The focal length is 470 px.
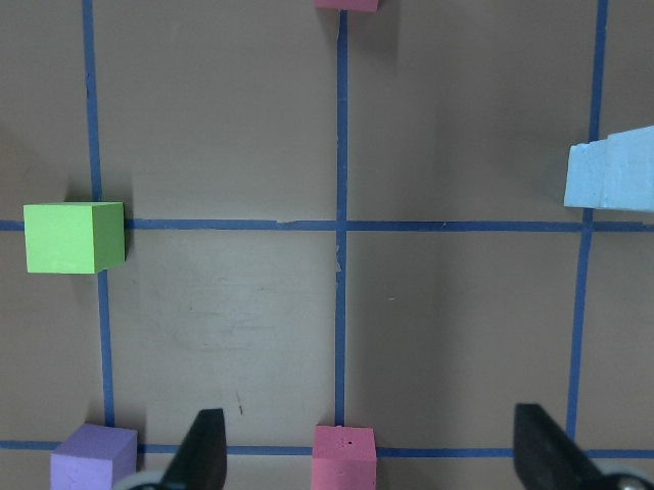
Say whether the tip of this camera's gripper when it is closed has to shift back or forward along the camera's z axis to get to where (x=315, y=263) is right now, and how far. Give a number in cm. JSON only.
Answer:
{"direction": "forward", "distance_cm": 31.0}

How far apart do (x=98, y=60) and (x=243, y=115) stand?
0.15m

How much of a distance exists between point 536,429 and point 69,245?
401mm

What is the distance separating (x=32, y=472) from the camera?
0.50 meters

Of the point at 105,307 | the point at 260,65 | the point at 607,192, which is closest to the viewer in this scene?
the point at 607,192

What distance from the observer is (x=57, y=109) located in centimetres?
45.5

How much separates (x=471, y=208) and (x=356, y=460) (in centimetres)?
26.3

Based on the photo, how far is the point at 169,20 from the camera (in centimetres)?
44.4

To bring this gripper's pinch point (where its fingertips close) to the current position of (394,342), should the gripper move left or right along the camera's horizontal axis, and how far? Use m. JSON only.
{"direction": "right", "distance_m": 0.054}

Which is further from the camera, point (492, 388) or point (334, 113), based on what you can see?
point (492, 388)

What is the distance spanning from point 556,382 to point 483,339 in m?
0.09

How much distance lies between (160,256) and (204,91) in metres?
0.17

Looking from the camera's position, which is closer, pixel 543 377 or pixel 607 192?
pixel 607 192

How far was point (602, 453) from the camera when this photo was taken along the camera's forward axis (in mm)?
493

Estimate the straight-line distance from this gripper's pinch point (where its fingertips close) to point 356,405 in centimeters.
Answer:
34.6

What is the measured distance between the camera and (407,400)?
1.599 feet

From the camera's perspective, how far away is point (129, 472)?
47.7 centimetres

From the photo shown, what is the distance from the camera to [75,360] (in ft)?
1.59

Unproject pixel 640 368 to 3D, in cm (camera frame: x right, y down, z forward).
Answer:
(31.6, 12.3, 48.0)

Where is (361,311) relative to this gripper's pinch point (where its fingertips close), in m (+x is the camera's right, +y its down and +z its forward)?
(0.019, 0.008, 0.316)

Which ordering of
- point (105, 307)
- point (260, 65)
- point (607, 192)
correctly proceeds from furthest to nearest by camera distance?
point (105, 307) > point (260, 65) > point (607, 192)

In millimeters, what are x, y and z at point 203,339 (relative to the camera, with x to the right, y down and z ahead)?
(-128, 94, 482)

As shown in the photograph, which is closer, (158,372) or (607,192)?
(607,192)

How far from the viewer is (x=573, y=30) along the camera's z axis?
0.44m

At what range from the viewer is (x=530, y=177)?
0.46m

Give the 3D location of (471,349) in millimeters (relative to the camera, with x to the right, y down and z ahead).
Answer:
(144, 104, 480)

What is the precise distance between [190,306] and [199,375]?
0.07 m
